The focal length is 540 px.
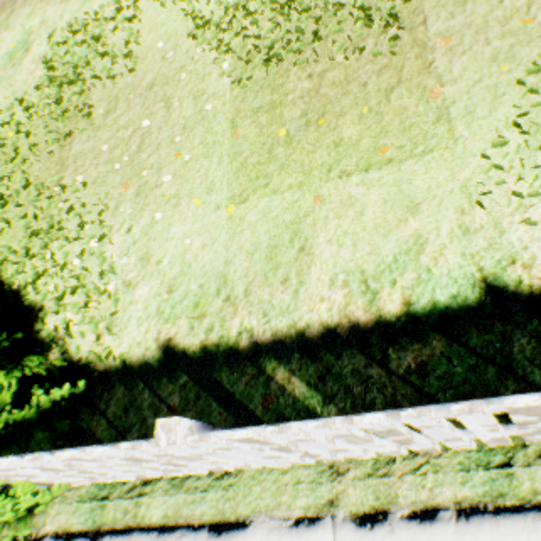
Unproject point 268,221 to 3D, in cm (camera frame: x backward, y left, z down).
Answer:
(-445, 1, -43)

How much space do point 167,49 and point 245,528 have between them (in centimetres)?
483

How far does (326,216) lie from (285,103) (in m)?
1.32

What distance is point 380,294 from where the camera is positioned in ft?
12.5

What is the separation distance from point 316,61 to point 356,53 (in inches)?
15.6

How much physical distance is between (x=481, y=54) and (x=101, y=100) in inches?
165

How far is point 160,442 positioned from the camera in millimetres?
2644

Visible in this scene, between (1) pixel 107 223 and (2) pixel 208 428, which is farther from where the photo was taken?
(1) pixel 107 223

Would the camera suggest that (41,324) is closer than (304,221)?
No

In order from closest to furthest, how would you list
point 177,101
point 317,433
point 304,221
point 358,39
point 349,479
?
point 317,433 → point 349,479 → point 304,221 → point 358,39 → point 177,101

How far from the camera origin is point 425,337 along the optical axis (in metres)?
3.57

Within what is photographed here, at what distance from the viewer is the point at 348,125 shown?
4.44m

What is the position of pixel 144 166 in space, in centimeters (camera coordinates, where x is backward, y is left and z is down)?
(-537, 126, -108)

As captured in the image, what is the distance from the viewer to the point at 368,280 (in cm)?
388

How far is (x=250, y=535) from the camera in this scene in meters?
3.56

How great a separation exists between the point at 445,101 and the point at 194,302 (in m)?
2.59

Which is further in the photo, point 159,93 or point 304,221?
point 159,93

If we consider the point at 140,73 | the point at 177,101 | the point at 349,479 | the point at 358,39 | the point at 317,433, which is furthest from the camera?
the point at 140,73

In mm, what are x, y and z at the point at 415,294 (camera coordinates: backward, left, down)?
(-3691, -990, 135)

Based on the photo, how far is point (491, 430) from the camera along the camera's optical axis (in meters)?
2.58

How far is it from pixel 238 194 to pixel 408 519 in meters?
2.73

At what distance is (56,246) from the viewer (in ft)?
17.7

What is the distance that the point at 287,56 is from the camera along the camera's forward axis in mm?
5066
